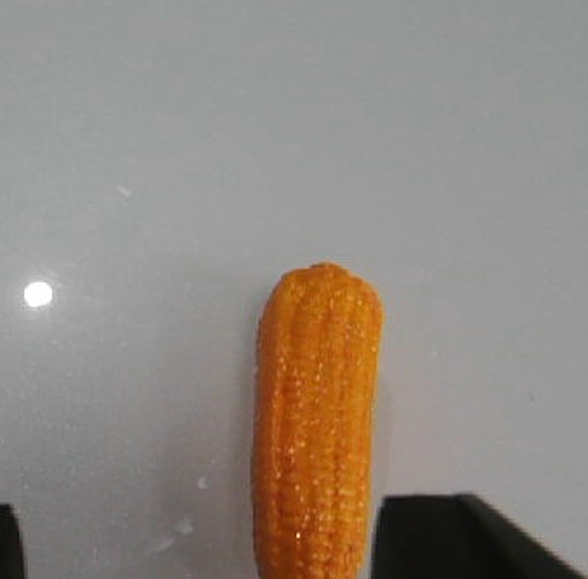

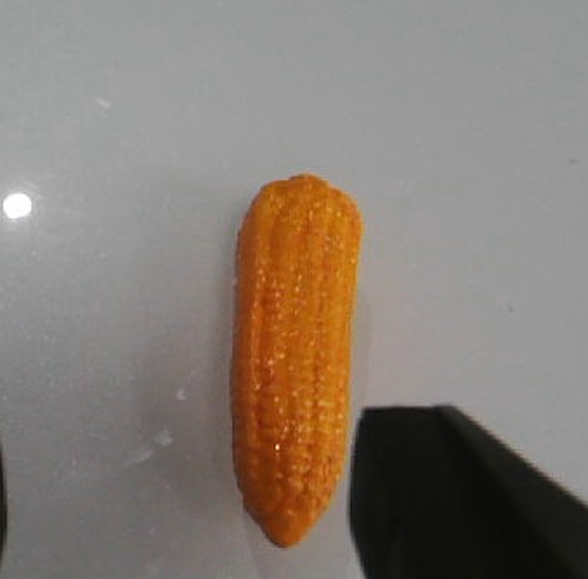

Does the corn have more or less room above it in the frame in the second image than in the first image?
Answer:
Less.
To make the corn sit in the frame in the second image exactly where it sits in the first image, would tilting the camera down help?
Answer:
No.
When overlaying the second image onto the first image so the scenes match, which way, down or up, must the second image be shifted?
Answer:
Down.
